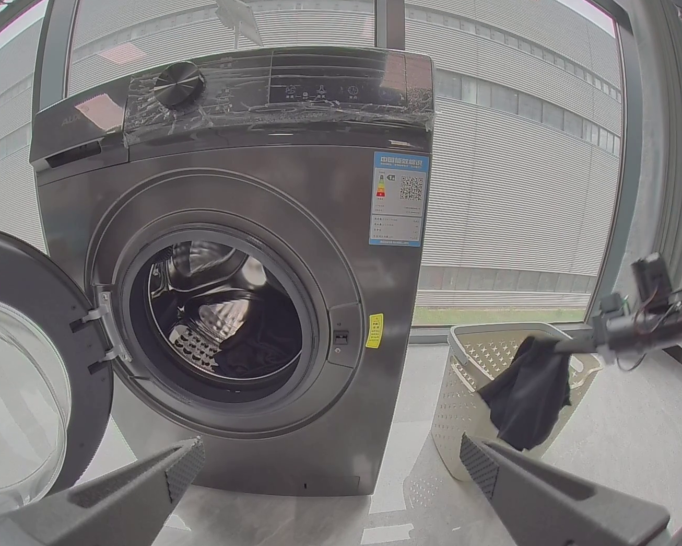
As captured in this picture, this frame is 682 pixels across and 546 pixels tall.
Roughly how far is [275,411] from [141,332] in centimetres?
27.1

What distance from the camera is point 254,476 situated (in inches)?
18.62

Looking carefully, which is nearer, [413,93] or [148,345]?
[413,93]

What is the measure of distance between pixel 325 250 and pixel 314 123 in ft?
0.487

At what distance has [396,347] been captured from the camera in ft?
1.249

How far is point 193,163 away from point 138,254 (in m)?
0.152

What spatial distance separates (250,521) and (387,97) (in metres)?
0.805

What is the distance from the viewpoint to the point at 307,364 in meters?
0.389

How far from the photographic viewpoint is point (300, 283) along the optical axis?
0.351 metres

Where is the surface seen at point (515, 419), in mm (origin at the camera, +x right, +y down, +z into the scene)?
(289, 230, 360)

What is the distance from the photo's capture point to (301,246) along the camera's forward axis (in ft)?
1.106

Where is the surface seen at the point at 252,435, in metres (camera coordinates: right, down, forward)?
(-0.163, 0.299, 0.432)

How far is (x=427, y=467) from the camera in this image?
1.974ft

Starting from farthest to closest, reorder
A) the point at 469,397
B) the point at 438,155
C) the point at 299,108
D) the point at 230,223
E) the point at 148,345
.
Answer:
1. the point at 438,155
2. the point at 469,397
3. the point at 148,345
4. the point at 230,223
5. the point at 299,108

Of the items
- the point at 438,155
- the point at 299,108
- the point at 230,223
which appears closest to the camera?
the point at 299,108

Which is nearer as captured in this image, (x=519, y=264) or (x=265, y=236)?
(x=265, y=236)

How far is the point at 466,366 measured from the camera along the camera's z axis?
532 millimetres

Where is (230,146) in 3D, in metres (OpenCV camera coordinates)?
(-0.125, -0.148, 0.287)

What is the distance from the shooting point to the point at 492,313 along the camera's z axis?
1.298 meters

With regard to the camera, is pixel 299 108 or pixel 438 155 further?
pixel 438 155

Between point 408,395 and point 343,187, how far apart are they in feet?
2.695

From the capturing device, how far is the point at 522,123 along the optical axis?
3.351 ft

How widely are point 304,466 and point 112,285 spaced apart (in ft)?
1.606
